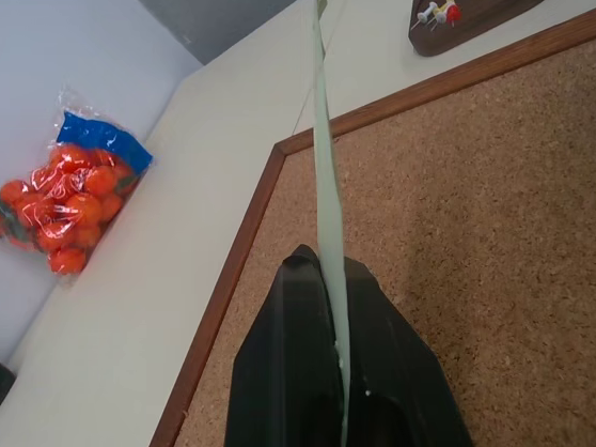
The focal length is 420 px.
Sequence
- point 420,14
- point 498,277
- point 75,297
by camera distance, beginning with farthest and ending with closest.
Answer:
point 75,297 → point 420,14 → point 498,277

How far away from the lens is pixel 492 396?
0.123m

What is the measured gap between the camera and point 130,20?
727mm

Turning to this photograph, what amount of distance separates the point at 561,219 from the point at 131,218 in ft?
1.451

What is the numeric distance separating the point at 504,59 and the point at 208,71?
0.564 metres

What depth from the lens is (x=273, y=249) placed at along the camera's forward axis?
23.9cm

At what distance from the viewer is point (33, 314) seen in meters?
0.514

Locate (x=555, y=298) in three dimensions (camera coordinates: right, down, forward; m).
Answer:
(0.077, 0.023, 0.127)

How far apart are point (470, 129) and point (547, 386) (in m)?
0.116

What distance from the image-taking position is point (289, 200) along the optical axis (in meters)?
0.258

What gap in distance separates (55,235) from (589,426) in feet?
1.677

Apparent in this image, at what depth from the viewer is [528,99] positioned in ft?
0.590

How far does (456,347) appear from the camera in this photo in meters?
0.138

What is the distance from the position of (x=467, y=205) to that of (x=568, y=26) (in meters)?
0.094

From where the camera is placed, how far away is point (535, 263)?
5.41 inches

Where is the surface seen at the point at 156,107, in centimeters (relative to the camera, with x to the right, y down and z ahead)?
(-24.5, -20.1, 72.6)

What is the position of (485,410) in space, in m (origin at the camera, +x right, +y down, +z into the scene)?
(0.054, 0.054, 0.122)

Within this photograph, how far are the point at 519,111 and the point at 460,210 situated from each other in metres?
0.052

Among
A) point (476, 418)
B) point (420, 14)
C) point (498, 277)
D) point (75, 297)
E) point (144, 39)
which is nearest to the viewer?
point (476, 418)

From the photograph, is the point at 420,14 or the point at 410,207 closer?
the point at 410,207

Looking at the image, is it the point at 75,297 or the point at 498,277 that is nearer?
the point at 498,277

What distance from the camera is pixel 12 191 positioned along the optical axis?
48.2 cm

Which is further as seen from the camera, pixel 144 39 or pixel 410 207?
pixel 144 39
